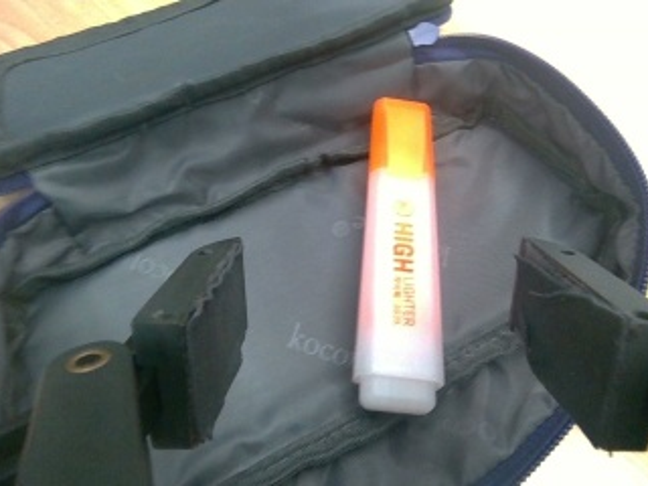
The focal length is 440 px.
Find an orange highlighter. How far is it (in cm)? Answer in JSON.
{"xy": [401, 274], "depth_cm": 13.7}
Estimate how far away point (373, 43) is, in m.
0.18
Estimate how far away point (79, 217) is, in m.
0.16
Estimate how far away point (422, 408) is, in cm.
12.2
